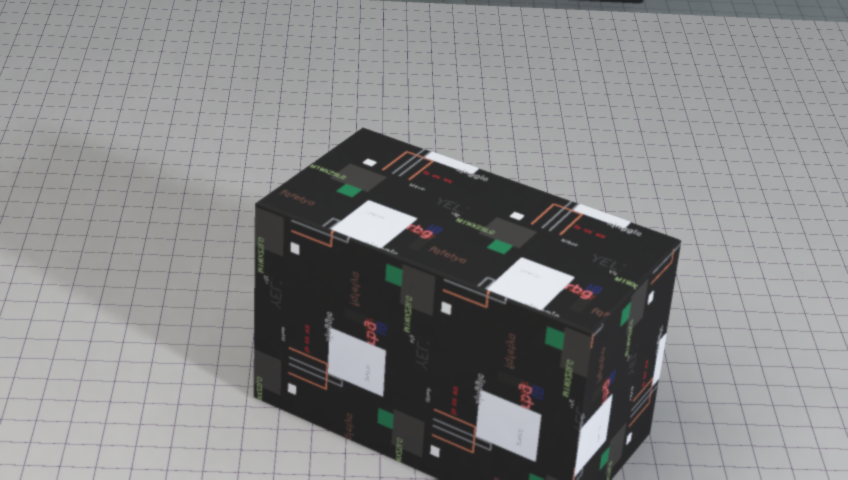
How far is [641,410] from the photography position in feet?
1.967

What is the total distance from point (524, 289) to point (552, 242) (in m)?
0.030

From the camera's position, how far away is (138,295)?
26.51 inches

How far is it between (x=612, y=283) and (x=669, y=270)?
33mm

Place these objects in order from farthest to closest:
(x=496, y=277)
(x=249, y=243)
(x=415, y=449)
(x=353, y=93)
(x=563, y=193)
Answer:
(x=353, y=93), (x=563, y=193), (x=249, y=243), (x=415, y=449), (x=496, y=277)

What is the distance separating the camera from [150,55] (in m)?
0.844

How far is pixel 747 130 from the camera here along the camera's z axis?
815mm

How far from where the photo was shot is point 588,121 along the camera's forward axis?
0.813 meters

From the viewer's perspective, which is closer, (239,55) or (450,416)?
(450,416)

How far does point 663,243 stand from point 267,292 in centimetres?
13.4

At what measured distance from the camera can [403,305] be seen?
56.4 centimetres

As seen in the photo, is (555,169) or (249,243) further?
(555,169)

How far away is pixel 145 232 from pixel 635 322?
0.237 meters

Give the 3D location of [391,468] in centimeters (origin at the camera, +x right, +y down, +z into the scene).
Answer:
(-1.1, 7.8, 59.6)

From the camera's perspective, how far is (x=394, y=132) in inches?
31.24

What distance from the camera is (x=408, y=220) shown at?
1.885 ft

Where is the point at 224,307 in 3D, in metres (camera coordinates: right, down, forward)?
(-0.076, 0.026, 0.670)
